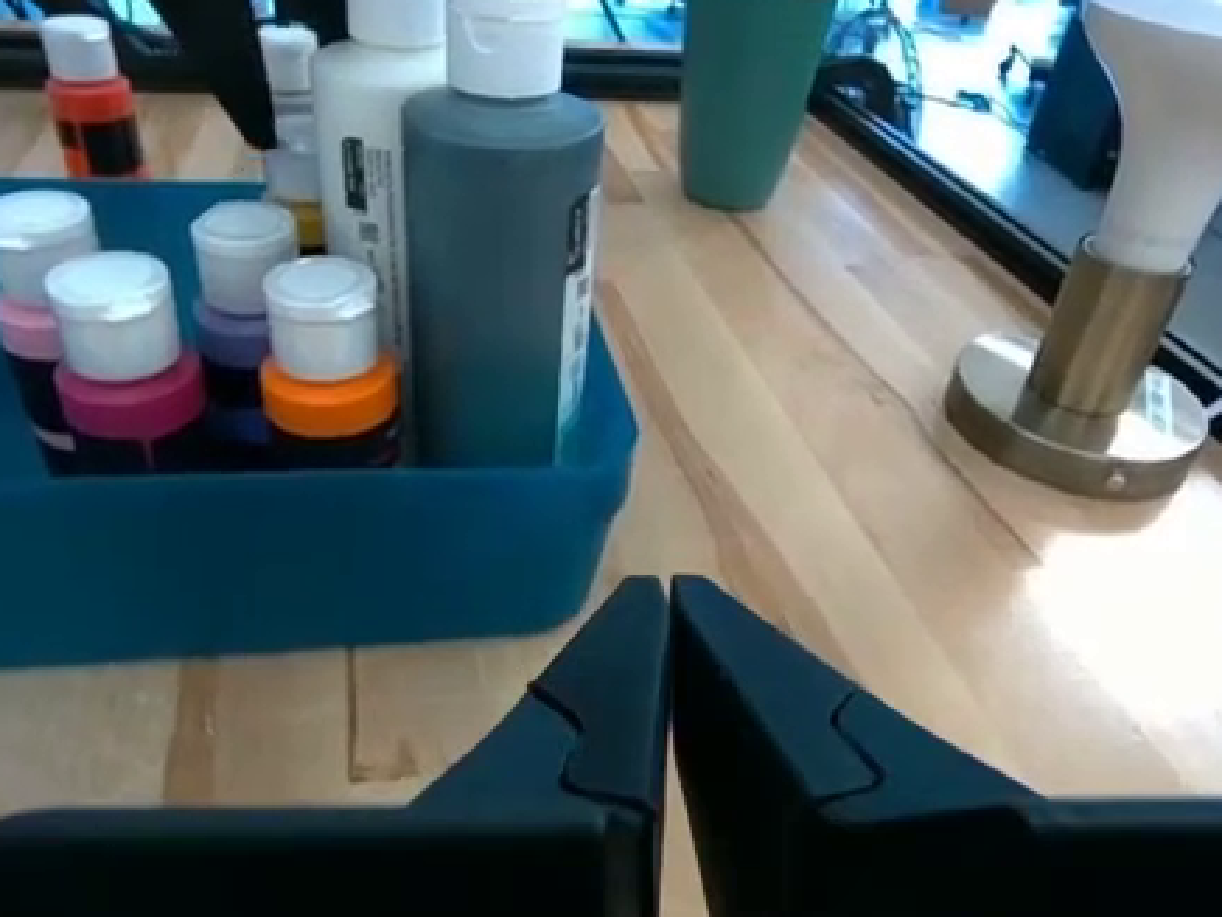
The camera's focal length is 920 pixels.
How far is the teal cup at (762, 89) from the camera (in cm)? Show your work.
Real size ≈ 7.0 cm
Edges: (683, 84), (808, 93)
Apparent size = √((808 − 683)² + (93 − 84)²) = 125 px
Depth = focal length × real size ÷ apparent size = 920 × 7.0 ÷ 125 = 51.5 cm
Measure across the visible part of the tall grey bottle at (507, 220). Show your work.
Real size ≈ 4.6 cm
Edges: (407, 220), (595, 220)
Apparent size = 595 − 407 = 188 px
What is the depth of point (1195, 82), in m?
0.270
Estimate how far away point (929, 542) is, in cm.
31.8
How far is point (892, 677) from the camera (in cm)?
26.8
